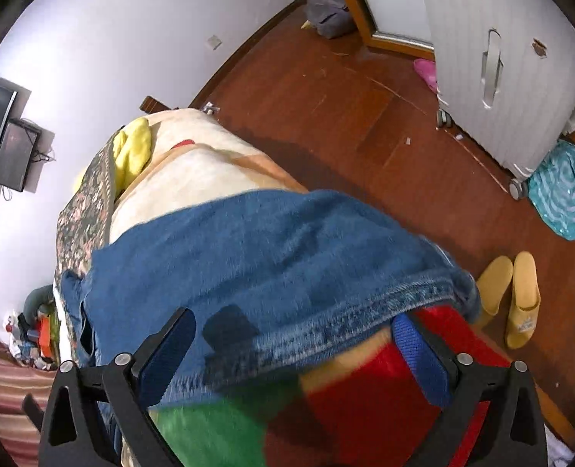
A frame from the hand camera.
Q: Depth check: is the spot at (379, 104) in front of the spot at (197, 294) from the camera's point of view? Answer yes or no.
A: No.
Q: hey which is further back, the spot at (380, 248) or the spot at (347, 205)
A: The spot at (347, 205).
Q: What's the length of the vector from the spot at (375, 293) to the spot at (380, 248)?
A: 0.028 m.
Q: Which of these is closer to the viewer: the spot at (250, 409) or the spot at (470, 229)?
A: The spot at (250, 409).
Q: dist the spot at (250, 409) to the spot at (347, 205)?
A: 0.134 m.
